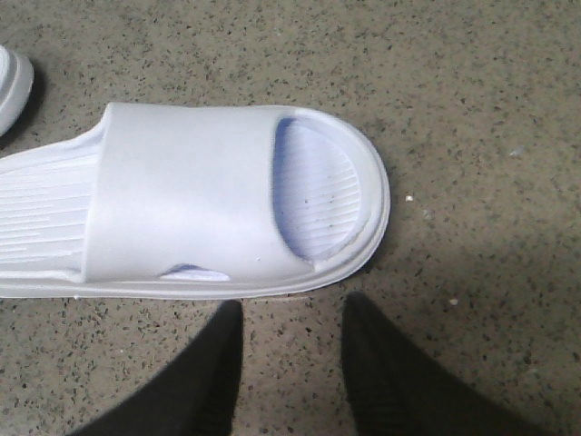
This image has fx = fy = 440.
Of the two, the spot at (472, 100) and the spot at (152, 417), which one is farther back? Answer in JSON.

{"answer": "spot at (472, 100)"}

Depth of the spot at (24, 272) from the viewer, in centimeters? A rough figure will do. Answer in JSON.

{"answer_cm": 22}

What's the 3D distance the spot at (28, 179) to the spot at (404, 286), in centimeters? A rough figure will do. Answer in JSON.

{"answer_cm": 21}

Where along the depth axis is the spot at (558, 125), counting from the camera, in centimeters? A rough figure will do. Answer in JSON.

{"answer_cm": 21}

Please report the distance between the lens and the spot at (28, 179). [centimeters] A rough figure will do. Answer in JSON.

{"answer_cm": 26}

distance the spot at (306, 383) and the spot at (152, 417)
[centimeters] A rough figure will do. Answer in JSON.

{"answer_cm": 14}

What is the true 3D distance from the spot at (472, 100) to the spot at (558, 125), in centimeters? A rough figure will do. Answer in JSON.

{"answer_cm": 4}

